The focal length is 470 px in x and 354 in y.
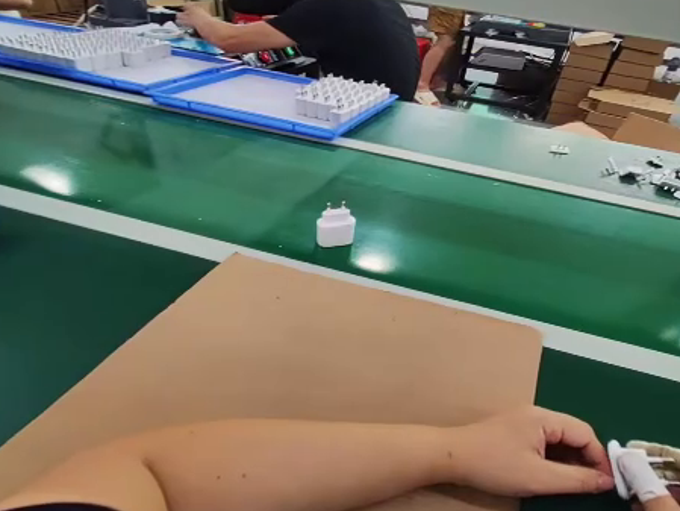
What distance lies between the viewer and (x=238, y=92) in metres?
1.068

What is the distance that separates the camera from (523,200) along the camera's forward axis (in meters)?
0.768

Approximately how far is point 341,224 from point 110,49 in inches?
38.84

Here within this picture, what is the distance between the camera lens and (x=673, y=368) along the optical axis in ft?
1.513

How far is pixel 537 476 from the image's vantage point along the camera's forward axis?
1.106ft

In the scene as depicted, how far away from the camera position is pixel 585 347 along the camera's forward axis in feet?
1.596

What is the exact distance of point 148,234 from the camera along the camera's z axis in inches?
25.16

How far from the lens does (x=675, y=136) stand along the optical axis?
4.586ft

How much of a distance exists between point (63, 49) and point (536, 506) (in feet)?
4.677

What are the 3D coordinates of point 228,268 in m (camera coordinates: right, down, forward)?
(-0.124, 0.017, 0.586)

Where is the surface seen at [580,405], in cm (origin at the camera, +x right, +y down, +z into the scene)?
(24.0, 19.8, 46.2)

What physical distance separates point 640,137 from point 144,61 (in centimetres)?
154.9

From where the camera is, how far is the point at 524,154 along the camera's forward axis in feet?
3.066

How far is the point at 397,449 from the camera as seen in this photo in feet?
1.172

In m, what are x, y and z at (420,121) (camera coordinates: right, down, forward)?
(0.203, -0.450, 1.134)
